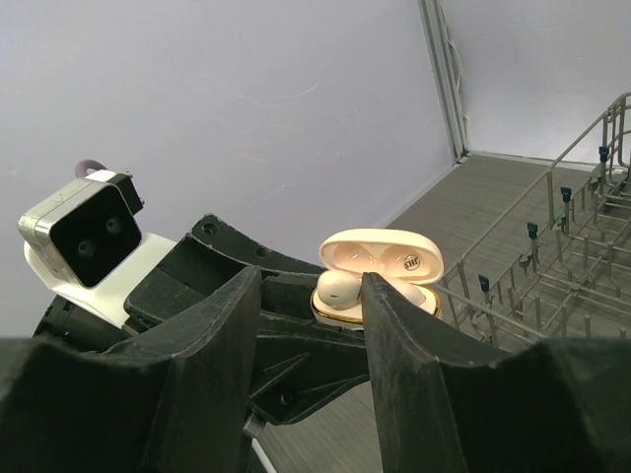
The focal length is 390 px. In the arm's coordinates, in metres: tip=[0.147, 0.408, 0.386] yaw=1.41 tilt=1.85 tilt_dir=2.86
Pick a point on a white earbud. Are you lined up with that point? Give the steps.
White earbud: pixel (338, 286)
Going straight down, the gripper lands at: (327, 313)
Gap right in the picture: about 0.008 m
Gap up in the picture: about 0.005 m
Picture right, in the arm's axes = (cos(yaw), sin(yaw)) = (cos(1.41), sin(1.41)) = (0.160, 0.987)
Picture up, in the arm's axes = (-sin(yaw), cos(yaw)) = (-0.987, 0.160)
Move = gap right * picture right + gap up * picture up = 0.008 * (0.160, 0.987) + 0.005 * (-0.987, 0.160) = (-0.004, 0.009) m
New position = tip + move = (0.147, 0.408) + (-0.004, 0.009) = (0.143, 0.417) m
Distance to move = sqrt((-0.004)^2 + 0.009^2) = 0.010 m
Lined up (within 0.02 m)? 0.010 < 0.02, so yes
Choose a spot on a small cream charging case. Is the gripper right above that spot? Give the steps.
Small cream charging case: pixel (401, 255)
Going straight down, the gripper lands at: (327, 313)
Gap right in the picture: about 0.036 m
Gap up in the picture: about 0.008 m
Picture right, in the arm's axes = (cos(yaw), sin(yaw)) = (cos(1.41), sin(1.41)) = (0.160, 0.987)
Picture up, in the arm's axes = (-sin(yaw), cos(yaw)) = (-0.987, 0.160)
Move = gap right * picture right + gap up * picture up = 0.036 * (0.160, 0.987) + 0.008 * (-0.987, 0.160) = (-0.002, 0.037) m
New position = tip + move = (0.147, 0.408) + (-0.002, 0.037) = (0.145, 0.445) m
Distance to move = sqrt((-0.002)^2 + 0.037^2) = 0.037 m
Lined up (within 0.02 m)? 0.037 >= 0.02, so no
